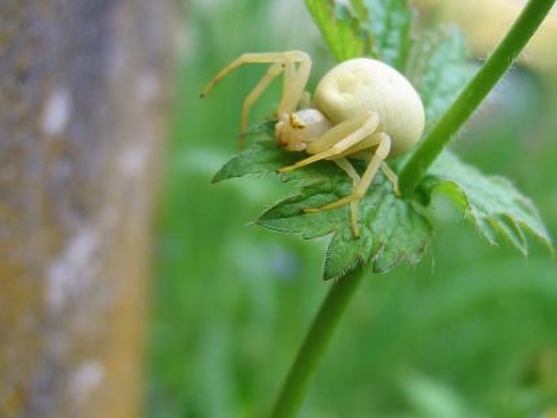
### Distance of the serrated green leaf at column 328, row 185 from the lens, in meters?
0.115 m

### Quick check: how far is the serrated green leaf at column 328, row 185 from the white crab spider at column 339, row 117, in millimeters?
6 mm

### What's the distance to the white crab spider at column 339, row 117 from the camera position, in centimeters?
11.6 cm

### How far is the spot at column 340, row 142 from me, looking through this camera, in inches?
4.5 in

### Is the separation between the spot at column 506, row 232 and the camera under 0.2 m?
Yes

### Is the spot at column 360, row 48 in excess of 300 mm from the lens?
No

